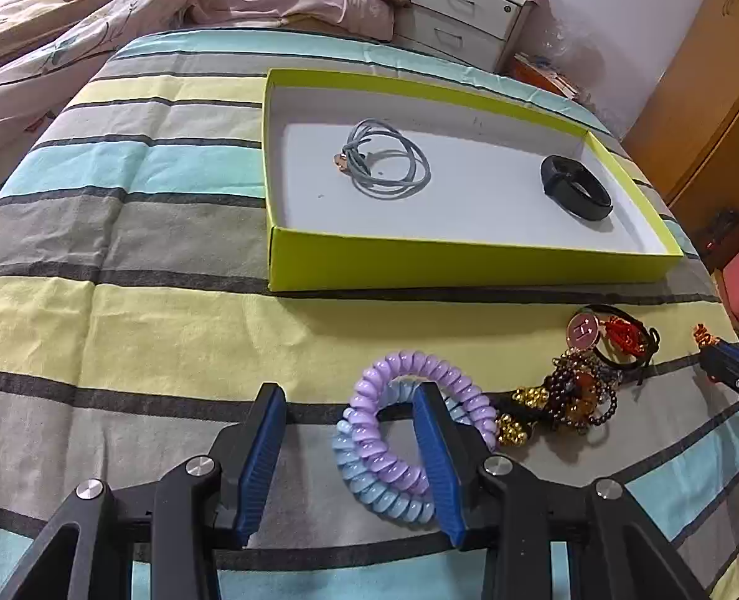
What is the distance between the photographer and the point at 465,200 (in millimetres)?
216

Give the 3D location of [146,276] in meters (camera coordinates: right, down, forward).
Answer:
(-0.091, -0.010, 0.137)

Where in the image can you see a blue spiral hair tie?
[375, 487]

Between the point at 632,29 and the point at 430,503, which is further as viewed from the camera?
the point at 632,29

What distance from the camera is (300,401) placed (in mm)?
130

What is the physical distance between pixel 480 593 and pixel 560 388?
86mm

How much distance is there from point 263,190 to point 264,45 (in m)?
0.218

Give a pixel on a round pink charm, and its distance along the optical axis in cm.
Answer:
(584, 327), 17.1 cm

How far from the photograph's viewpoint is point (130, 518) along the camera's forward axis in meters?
0.060

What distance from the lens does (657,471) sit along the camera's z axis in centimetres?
14.5

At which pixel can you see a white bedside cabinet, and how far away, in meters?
[462, 14], 0.961 meters

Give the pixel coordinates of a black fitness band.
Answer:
(574,187)

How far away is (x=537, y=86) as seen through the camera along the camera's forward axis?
3.958 ft

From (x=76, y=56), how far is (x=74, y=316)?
0.511 metres

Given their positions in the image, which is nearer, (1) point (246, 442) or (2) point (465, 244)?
(1) point (246, 442)

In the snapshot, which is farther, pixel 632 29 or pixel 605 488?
pixel 632 29

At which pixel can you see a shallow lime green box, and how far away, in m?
[451, 263], 0.156 m

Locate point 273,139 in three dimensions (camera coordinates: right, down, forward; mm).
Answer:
(-56, -95, 207)

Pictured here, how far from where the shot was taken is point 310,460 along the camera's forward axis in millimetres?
119

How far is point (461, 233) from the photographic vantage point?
197 mm

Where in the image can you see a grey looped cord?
(388,160)

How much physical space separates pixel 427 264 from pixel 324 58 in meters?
0.258

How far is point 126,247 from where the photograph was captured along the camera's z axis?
0.462ft
